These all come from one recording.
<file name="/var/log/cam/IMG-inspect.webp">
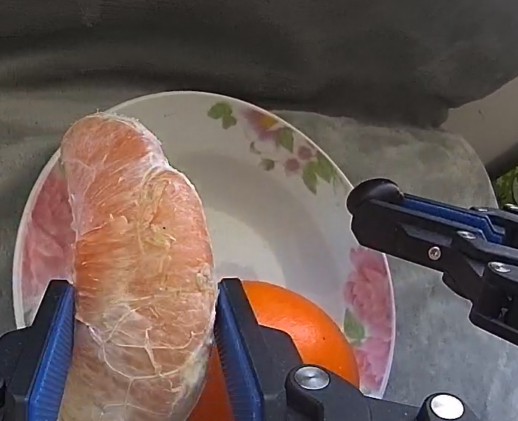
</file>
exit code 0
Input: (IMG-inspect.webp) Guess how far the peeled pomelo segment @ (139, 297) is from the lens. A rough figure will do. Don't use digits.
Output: Ten centimetres
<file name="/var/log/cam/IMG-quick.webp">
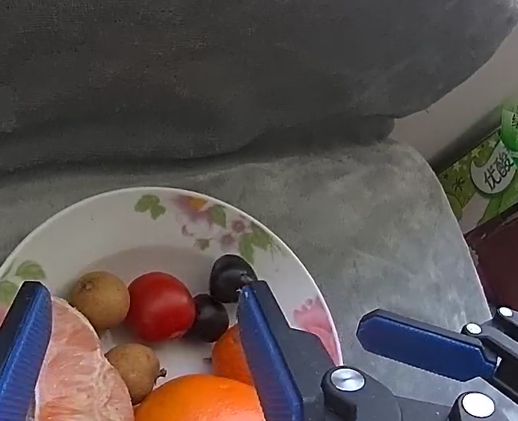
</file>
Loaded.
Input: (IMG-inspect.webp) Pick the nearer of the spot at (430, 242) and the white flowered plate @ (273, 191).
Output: The spot at (430, 242)
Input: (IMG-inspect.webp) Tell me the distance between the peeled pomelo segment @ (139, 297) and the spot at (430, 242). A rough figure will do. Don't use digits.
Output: Ten centimetres
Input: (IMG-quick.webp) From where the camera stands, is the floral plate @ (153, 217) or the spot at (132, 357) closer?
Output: The spot at (132, 357)
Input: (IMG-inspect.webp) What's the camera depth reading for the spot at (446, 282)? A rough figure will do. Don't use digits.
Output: Fifteen centimetres
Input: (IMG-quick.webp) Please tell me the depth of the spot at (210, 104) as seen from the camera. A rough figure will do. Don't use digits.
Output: Twenty-four centimetres
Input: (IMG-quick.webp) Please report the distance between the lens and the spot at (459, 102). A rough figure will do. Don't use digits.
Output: Sixty-three centimetres
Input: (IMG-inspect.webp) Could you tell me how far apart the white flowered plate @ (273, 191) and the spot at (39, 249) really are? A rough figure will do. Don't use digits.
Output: Twelve centimetres
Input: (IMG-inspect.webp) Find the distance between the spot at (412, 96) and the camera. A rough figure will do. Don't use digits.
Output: Thirty-five centimetres
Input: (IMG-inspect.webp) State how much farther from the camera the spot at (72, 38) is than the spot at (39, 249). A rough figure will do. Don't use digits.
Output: Six centimetres
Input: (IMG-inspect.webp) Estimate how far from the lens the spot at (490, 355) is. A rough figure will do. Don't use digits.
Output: Thirty-two centimetres
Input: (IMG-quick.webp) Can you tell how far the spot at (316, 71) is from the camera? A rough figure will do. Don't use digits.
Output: Twenty-seven centimetres
